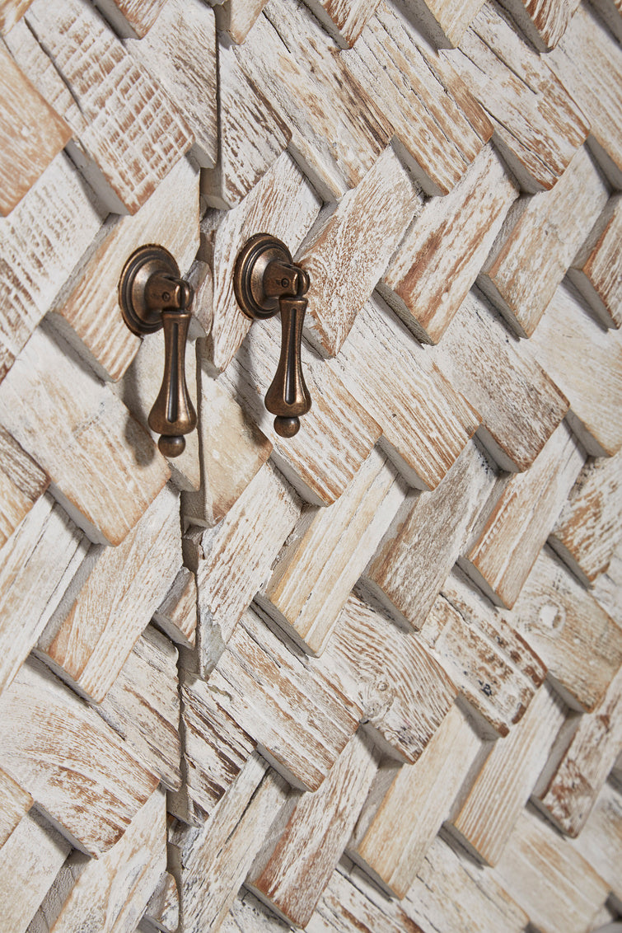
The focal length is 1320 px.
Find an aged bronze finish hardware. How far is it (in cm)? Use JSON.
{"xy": [172, 315], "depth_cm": 44.0}
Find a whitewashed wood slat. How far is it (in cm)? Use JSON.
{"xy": [106, 265], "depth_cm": 44.9}
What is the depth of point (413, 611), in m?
0.556
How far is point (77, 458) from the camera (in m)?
0.458
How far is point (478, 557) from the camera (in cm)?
57.4
